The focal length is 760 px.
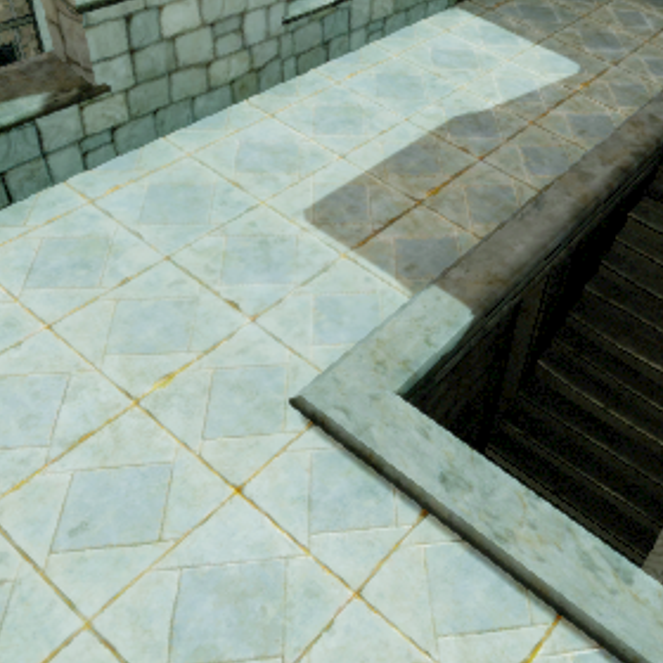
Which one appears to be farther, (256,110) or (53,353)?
(256,110)

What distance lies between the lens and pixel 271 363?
6.21 metres

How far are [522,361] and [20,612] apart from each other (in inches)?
228

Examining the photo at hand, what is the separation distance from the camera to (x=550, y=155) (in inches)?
317

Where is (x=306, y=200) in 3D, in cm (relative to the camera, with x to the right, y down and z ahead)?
(-21, -131, 750)

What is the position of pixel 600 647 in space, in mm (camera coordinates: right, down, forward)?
(1664, 1900, 4735)

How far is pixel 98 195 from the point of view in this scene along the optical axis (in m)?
7.53

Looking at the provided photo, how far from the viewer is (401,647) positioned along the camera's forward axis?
4.82 meters

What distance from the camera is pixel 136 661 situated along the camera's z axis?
487 centimetres

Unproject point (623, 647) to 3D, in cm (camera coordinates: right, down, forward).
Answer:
(178, 188, 464)

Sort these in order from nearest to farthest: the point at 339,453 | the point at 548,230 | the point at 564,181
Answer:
the point at 339,453
the point at 548,230
the point at 564,181

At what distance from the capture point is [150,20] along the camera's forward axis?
7199 mm

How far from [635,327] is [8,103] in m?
7.18

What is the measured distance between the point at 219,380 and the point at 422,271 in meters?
1.98

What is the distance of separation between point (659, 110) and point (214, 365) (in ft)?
20.3

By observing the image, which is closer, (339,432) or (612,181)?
(339,432)

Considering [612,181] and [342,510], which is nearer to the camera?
[342,510]

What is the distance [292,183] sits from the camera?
25.1 feet

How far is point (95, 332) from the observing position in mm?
6440

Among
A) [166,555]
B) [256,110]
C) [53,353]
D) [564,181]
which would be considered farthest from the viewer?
[256,110]

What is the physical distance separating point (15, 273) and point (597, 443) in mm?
6345

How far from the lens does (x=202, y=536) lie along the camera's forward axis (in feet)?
17.5

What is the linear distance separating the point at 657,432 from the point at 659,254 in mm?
2216
